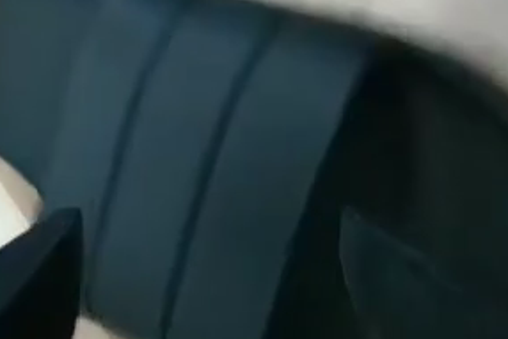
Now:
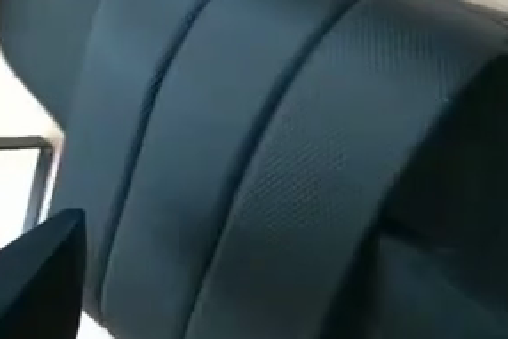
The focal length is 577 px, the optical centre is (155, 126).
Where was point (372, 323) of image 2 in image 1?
on the gripper
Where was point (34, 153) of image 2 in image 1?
out of view
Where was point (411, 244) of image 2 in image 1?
on the gripper
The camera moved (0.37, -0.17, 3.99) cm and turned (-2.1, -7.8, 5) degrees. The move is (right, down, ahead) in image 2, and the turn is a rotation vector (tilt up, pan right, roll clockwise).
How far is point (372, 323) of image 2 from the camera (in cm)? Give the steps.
Same point in image 1: it moves with the camera, so can't triangulate
Depth ≈ 9.2 cm
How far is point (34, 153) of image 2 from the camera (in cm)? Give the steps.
Same point in image 1: out of view, so can't triangulate
Depth ≈ 28.2 cm
